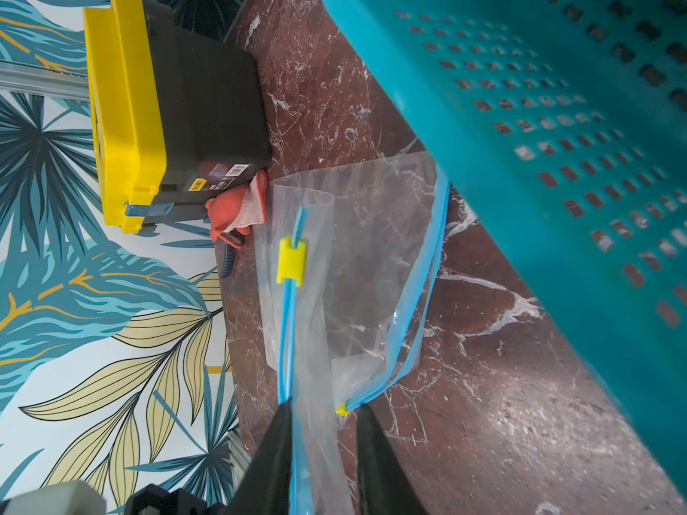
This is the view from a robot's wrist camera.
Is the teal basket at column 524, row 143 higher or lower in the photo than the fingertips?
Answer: higher
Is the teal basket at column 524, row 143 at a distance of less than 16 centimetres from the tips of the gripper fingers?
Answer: yep
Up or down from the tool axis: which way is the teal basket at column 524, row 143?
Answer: up
